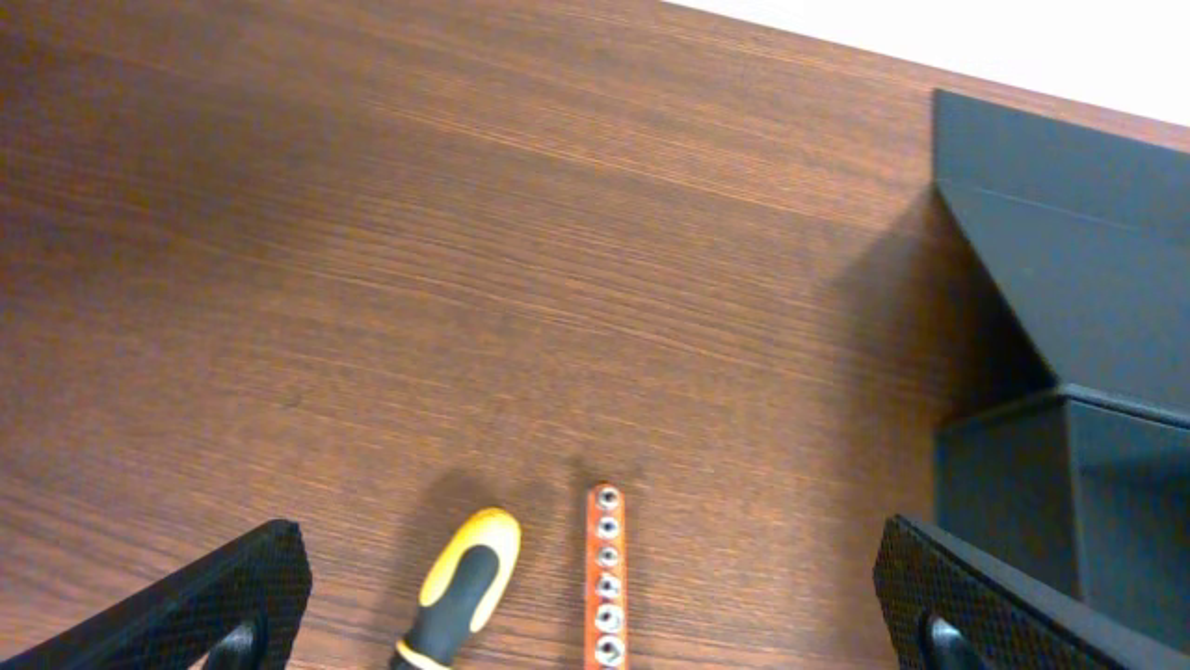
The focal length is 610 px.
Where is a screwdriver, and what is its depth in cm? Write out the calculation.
Pixel: (469, 576)
Endpoints: (425, 579), (492, 612)
Size in the image = √((492 − 425)² + (612 − 579)²) = 75 px
Real size ≈ 3.1 cm
Depth = focal length × real size / size in the image = 610 × 3.1 / 75 = 25.2 cm
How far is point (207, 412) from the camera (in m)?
0.284
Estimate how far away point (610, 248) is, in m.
0.342
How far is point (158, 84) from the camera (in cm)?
34.7
